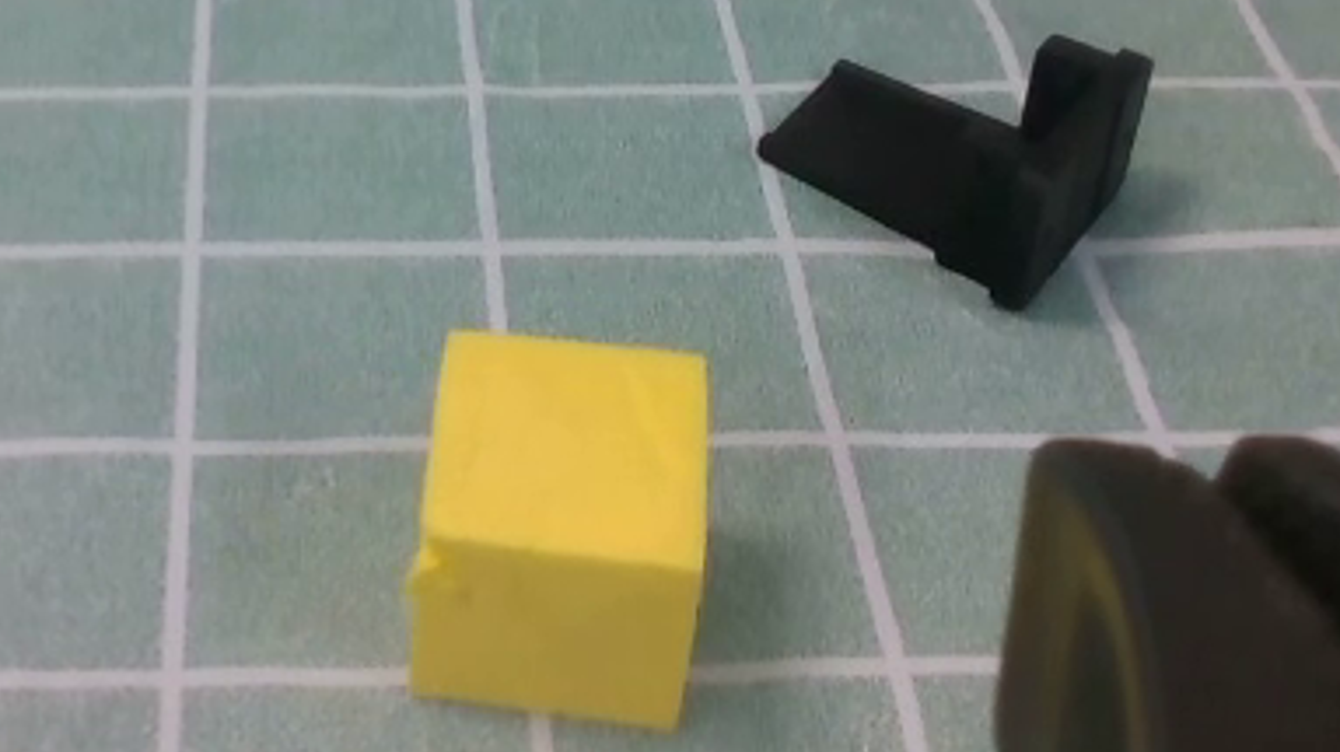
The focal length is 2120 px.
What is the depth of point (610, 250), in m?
0.341
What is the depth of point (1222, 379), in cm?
32.2
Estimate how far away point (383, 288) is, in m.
0.334
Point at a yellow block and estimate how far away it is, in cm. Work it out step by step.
Position in the image: (565, 526)
Edges: (539, 711), (588, 343)
Apparent size = √((588 - 539)² + (711 - 343)²) = 371 px
Real size ≈ 4.7 cm
Distance = focal length · real size / apparent size = 2120 · 4.7 / 371 = 26.9 cm
